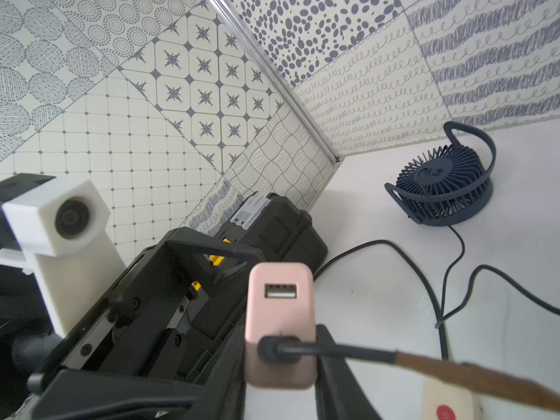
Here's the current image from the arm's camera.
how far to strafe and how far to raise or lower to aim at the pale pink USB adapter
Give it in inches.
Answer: 0.0 to the right; 1.0 up
